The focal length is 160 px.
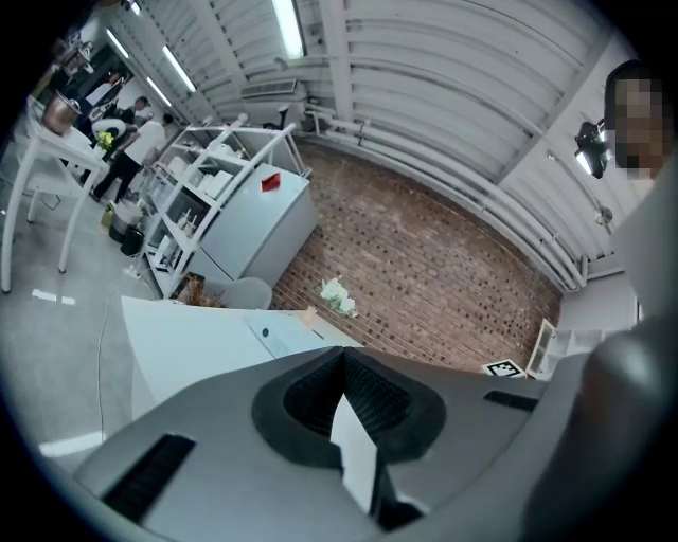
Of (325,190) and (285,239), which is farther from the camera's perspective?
(325,190)

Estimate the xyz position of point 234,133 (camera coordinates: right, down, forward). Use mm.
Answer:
(-1313, -1643, 1388)

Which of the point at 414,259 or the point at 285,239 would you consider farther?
the point at 414,259

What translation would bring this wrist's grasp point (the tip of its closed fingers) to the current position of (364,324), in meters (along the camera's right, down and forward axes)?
(0.198, 0.458, 1.275)

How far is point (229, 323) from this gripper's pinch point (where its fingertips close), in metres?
0.47

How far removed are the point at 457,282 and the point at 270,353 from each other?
65.17 inches

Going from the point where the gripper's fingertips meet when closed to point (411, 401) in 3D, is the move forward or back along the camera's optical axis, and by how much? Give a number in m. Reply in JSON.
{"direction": "back", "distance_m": 0.057}

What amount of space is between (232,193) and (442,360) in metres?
2.37

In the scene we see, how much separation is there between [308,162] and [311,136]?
17.74 inches

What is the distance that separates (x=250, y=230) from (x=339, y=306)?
82.4 centimetres

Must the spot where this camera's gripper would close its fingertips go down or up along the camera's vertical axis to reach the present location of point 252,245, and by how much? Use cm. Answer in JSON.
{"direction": "up", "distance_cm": 20.4}

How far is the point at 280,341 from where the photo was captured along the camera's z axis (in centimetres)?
41.4

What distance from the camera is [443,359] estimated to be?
1232 mm

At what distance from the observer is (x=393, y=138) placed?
1314 millimetres

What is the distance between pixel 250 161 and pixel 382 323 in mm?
1819

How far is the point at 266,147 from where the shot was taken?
1.10m

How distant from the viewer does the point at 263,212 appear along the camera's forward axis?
1014 millimetres

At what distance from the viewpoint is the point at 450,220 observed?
59.96 inches

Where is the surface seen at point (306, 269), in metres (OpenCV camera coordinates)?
(-0.347, 0.015, 1.544)

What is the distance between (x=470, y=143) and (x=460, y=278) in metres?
1.45

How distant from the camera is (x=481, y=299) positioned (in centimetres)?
131.0

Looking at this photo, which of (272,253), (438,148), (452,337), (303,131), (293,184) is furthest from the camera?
(303,131)

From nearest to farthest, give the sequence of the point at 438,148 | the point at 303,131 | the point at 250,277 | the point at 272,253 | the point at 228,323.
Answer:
the point at 228,323, the point at 250,277, the point at 272,253, the point at 438,148, the point at 303,131

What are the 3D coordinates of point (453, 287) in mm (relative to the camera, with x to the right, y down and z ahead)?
(1090, 192, 1370)

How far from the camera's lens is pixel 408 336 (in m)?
1.32

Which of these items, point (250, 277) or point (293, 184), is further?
point (293, 184)

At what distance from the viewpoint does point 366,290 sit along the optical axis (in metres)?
1.45
